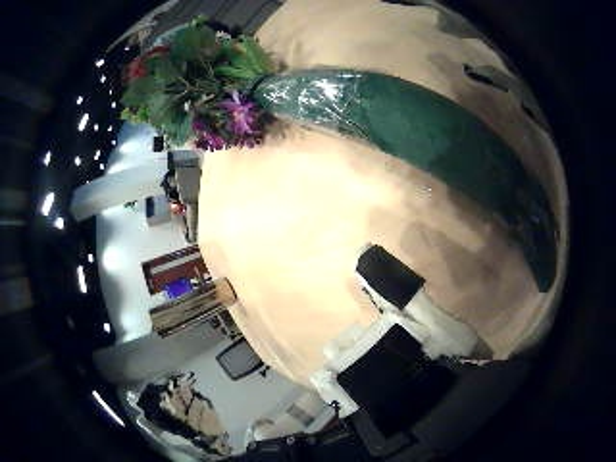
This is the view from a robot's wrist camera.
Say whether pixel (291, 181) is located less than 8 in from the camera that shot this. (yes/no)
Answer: Yes
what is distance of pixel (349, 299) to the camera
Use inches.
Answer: 5.4 in or so.
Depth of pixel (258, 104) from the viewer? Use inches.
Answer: Looks like 3.2 in.
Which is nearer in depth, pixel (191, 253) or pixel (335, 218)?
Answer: Pixel (335, 218) is nearer.
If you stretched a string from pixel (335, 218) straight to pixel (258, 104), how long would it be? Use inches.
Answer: Roughly 4.3 in in a straight line.
